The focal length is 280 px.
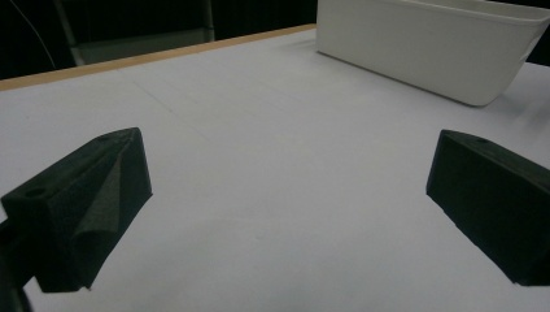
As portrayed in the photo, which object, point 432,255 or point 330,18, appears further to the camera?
point 330,18

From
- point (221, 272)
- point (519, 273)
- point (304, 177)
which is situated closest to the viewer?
point (519, 273)

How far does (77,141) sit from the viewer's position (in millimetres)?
234

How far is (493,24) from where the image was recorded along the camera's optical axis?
271mm

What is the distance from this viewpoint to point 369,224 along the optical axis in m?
0.179

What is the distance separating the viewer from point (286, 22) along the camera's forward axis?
1472mm

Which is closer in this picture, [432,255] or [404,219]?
[432,255]

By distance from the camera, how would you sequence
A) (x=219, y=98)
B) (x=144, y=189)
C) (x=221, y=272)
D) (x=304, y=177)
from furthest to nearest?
(x=219, y=98)
(x=304, y=177)
(x=221, y=272)
(x=144, y=189)

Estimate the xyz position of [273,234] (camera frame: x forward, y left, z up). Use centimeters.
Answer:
(16.9, 0.1, -4.7)

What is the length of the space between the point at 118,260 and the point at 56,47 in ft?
5.502

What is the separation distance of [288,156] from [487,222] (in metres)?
0.166

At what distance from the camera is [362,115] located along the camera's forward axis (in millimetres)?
298

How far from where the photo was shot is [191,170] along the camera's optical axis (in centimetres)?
21.1

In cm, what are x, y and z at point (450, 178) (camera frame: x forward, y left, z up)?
(8.3, -5.2, -0.7)

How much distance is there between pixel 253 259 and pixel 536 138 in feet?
1.018

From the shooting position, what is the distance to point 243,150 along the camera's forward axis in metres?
0.236

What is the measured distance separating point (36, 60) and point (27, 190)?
174.1cm

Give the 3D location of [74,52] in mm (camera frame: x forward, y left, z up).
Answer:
(1392, 997, 514)

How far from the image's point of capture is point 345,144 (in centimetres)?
25.1

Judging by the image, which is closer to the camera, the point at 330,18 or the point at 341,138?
the point at 341,138

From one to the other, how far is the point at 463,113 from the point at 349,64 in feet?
0.571

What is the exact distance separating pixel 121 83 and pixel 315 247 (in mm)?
298

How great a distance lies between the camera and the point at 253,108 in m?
0.297
